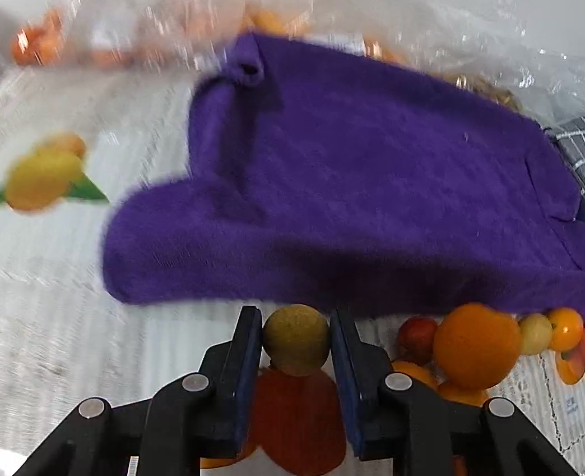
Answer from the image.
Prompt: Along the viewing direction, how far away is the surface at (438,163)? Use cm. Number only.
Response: 25.2

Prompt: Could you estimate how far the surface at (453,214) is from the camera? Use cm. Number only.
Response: 22.1

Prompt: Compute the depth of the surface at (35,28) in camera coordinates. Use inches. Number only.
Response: 8.1

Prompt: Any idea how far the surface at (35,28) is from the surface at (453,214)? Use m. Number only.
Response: 0.391

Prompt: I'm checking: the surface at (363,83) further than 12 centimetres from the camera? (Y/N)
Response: Y

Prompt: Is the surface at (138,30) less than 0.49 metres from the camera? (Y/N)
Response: Y

